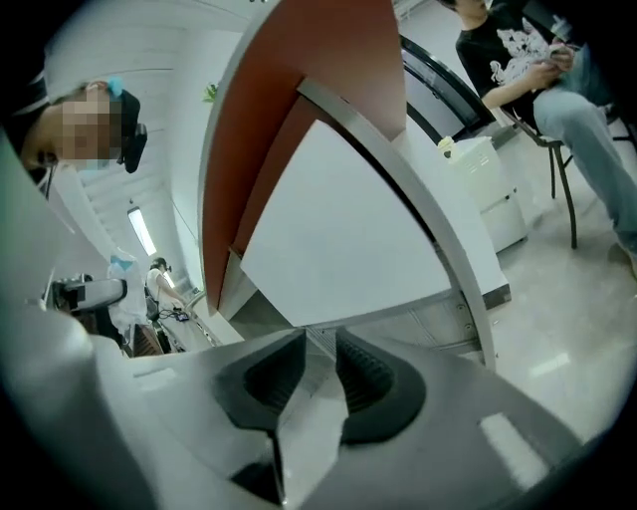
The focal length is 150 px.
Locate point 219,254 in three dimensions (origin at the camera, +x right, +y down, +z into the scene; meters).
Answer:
(-0.154, 0.005, 0.212)

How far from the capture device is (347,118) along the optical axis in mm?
71

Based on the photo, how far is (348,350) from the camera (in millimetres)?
79

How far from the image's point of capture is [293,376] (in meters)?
0.083

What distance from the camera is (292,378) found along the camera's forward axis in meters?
0.081

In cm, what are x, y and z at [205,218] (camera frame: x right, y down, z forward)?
(-11.0, -3.2, 12.6)

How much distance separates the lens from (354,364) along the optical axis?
0.231 feet

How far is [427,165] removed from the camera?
32.7cm

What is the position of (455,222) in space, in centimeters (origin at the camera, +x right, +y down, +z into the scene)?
(40.5, -8.4, 34.8)

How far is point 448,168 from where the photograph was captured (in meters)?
0.306

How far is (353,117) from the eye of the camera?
6.9 cm

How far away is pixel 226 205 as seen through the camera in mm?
139
